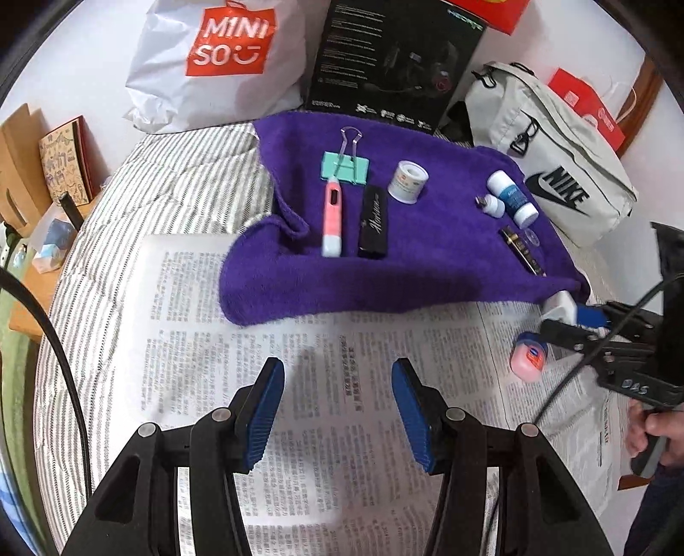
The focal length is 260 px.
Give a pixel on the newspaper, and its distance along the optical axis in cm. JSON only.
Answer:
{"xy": [299, 363], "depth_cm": 15.1}

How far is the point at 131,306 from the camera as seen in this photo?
13.7 cm

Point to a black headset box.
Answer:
(394, 60)

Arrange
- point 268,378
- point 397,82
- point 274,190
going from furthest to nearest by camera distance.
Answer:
1. point 397,82
2. point 274,190
3. point 268,378

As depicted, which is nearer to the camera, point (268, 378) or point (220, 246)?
point (268, 378)

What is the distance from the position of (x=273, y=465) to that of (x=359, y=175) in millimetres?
238

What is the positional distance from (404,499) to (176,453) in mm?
126

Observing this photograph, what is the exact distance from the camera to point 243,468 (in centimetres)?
6.2

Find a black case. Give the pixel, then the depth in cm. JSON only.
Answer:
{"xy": [374, 223], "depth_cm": 19.6}

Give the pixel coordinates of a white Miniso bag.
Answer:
(214, 65)

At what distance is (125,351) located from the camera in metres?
0.124

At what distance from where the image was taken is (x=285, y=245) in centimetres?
14.9

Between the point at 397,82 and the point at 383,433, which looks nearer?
the point at 383,433

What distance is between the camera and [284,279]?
0.460ft

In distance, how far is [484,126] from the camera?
0.308 metres

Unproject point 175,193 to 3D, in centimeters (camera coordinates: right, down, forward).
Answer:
(-14.9, -9.5, 19.5)

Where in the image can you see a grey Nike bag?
(550, 171)

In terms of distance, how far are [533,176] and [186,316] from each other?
465mm

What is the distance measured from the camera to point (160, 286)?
14.9cm

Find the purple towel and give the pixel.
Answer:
(428,264)

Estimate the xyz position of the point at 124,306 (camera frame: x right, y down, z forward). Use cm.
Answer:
(-14.6, 0.7, 13.6)

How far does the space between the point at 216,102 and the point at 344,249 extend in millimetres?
237
